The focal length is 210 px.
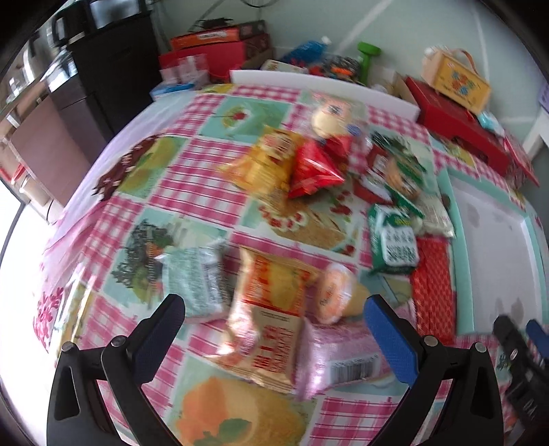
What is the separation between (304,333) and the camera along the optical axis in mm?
144

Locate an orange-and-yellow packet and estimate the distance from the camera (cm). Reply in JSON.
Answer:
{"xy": [271, 309], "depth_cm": 14.1}

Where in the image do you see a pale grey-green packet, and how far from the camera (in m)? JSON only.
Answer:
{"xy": [199, 281], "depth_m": 0.156}

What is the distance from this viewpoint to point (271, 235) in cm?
20.3

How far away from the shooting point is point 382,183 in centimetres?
20.3

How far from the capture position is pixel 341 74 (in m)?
0.44

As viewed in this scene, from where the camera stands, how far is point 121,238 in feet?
0.67

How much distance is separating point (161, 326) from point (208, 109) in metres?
0.35

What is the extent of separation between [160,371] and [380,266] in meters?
0.22

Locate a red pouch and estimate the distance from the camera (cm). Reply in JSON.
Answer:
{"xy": [314, 167], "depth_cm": 18.6}

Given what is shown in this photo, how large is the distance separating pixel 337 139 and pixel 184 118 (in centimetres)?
26.3

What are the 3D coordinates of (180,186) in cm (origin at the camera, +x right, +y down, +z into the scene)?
(-11.3, -6.0, 23.4)

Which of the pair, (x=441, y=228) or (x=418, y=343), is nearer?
(x=418, y=343)

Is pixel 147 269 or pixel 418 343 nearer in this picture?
pixel 418 343

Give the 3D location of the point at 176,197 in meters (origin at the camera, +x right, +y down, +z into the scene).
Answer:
(-0.115, -0.046, 0.227)

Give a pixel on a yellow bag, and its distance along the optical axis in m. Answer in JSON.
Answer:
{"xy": [264, 161], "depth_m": 0.183}

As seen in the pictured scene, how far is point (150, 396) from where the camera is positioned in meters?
0.13

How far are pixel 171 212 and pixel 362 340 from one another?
22.3 centimetres

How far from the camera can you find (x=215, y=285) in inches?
6.10

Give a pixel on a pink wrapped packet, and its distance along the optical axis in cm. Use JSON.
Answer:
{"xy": [338, 357], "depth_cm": 12.2}

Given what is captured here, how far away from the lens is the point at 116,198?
0.23 m
